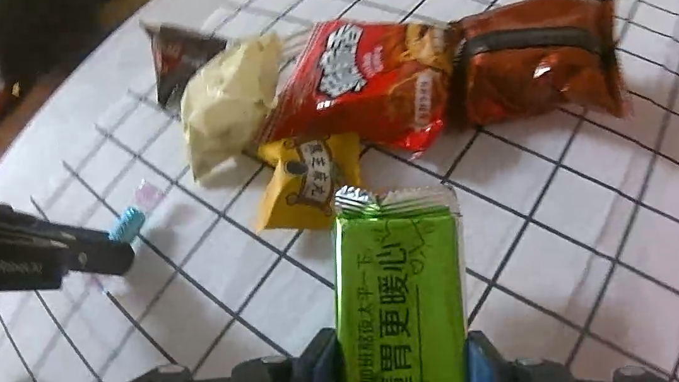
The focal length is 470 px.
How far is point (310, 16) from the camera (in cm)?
32.8
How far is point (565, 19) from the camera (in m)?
0.221
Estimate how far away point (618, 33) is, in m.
0.284
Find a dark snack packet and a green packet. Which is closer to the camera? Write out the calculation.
Dark snack packet: pixel (537, 55), depth ≈ 21.9 cm
Green packet: pixel (400, 321), depth ≈ 13.0 cm
Depths: 13.0 < 21.9
Closer: green packet
